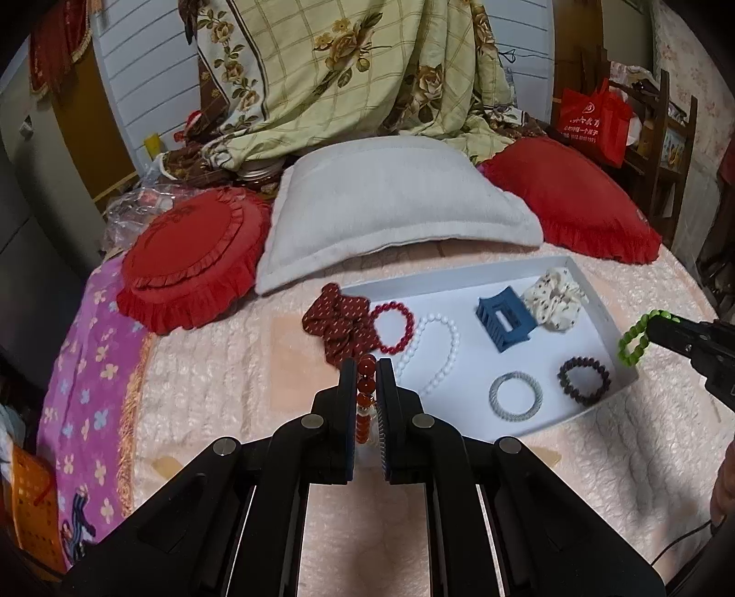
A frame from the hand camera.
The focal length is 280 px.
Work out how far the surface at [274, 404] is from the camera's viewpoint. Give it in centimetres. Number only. 29
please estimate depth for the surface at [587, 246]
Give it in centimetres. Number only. 37
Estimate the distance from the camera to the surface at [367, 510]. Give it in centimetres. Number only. 21
